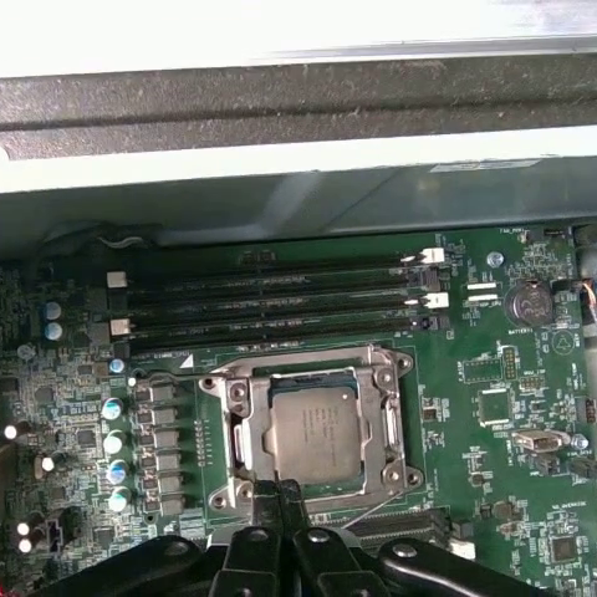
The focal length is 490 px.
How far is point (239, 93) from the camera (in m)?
0.083
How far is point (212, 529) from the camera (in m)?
0.228
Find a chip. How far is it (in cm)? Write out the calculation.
Location: (311, 440)
Edge pixels: (263, 440), (360, 432)
Size in the image = √((360 - 263)² + (440 - 432)²) = 97 px
Real size ≈ 4.5 cm
Depth = focal length × real size / size in the image = 490 × 4.5 / 97 = 22.7 cm
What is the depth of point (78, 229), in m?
0.182
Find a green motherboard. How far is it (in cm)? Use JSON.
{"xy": [399, 373], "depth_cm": 23.6}
